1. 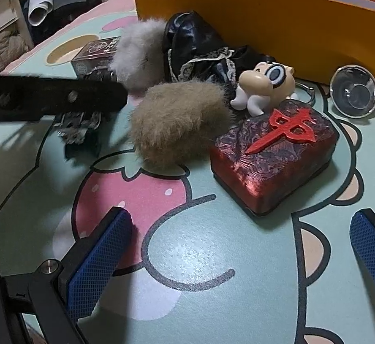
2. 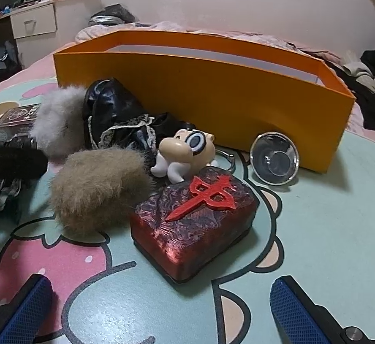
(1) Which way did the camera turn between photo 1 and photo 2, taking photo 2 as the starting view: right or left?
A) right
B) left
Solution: B
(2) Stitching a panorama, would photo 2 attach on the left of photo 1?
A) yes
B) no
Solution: B
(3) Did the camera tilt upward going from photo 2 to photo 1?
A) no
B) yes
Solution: A
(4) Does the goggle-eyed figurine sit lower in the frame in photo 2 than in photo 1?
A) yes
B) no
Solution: A
